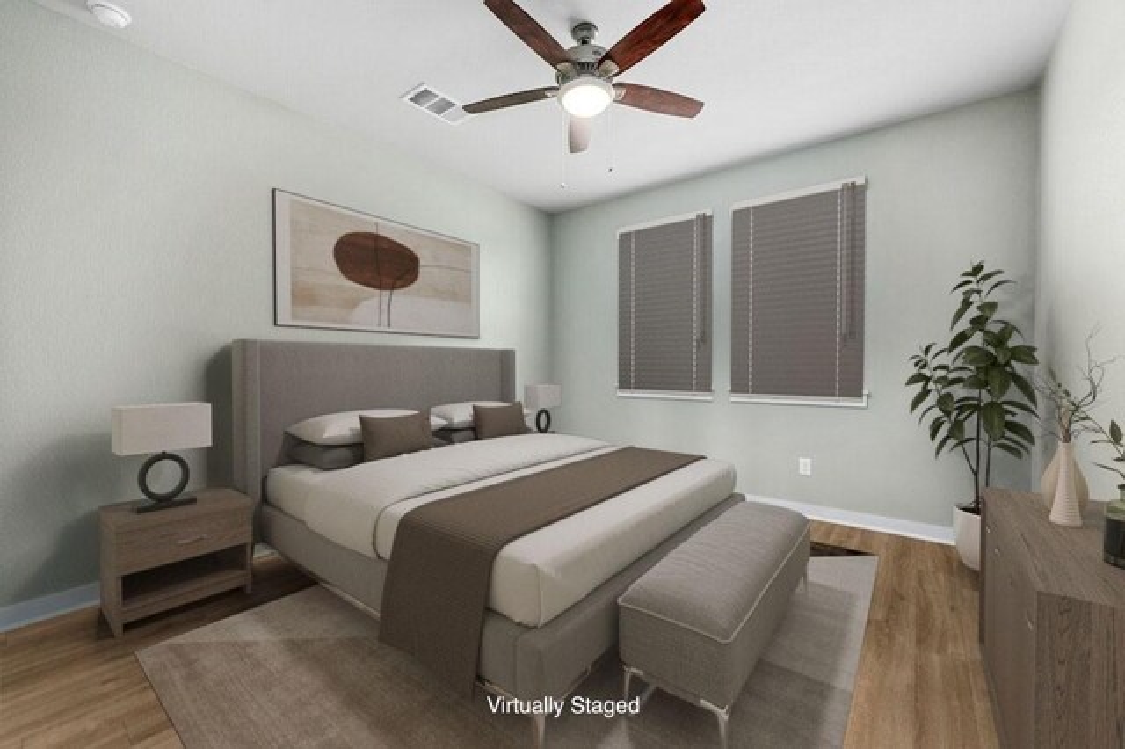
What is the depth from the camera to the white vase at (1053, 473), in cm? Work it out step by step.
Opposite edges: (1061, 443), (1083, 511)
Actual size across the line of sight ≈ 23.4 cm
Apparent size = √((1083 - 1061)² + (511 - 443)²) = 71 px
Focal length ≈ 480 px
Depth = focal length · actual size / apparent size = 480 · 23.4 / 71 = 158.2 cm
